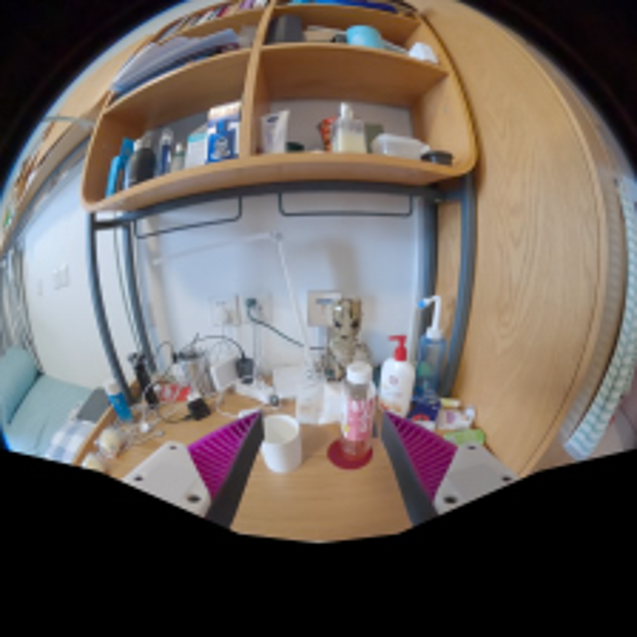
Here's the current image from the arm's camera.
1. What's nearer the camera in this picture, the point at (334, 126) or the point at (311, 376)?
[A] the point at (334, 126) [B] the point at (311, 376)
[A] the point at (334, 126)
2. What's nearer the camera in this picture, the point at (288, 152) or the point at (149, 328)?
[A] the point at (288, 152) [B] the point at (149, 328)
[A] the point at (288, 152)
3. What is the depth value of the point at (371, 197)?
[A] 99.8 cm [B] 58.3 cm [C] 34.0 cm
[B] 58.3 cm
